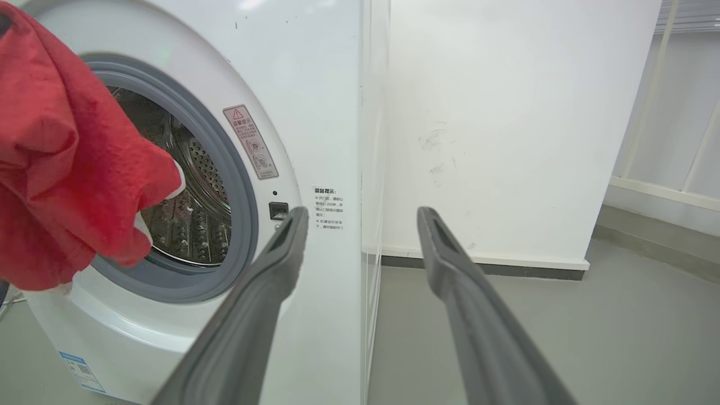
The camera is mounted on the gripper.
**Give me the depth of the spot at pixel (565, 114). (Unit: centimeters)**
75.6

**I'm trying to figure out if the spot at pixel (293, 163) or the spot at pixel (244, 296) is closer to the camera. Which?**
spot at pixel (244, 296)

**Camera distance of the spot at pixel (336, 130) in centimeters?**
26.3

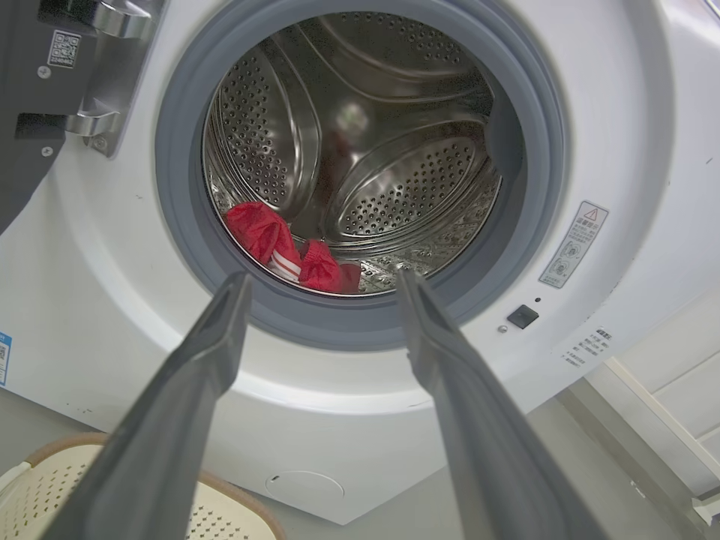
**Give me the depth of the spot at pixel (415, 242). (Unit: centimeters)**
74.8

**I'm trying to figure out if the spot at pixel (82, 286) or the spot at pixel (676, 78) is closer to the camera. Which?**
spot at pixel (676, 78)

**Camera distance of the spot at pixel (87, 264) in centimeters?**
33.1

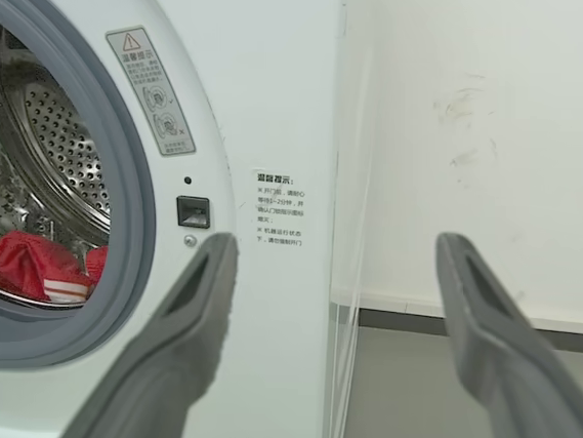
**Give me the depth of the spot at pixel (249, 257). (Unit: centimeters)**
33.7

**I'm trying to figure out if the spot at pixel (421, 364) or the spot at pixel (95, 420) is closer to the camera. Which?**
spot at pixel (95, 420)

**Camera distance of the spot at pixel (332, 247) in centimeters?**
32.6

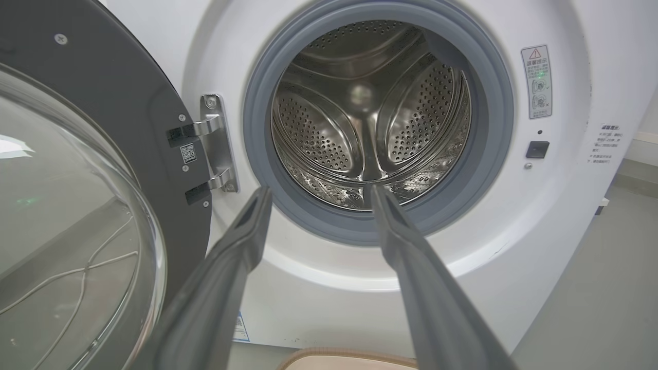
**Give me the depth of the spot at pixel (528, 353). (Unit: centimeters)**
53.4

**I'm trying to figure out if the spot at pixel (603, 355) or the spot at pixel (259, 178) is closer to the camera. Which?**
spot at pixel (259, 178)

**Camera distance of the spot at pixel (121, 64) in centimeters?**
22.0

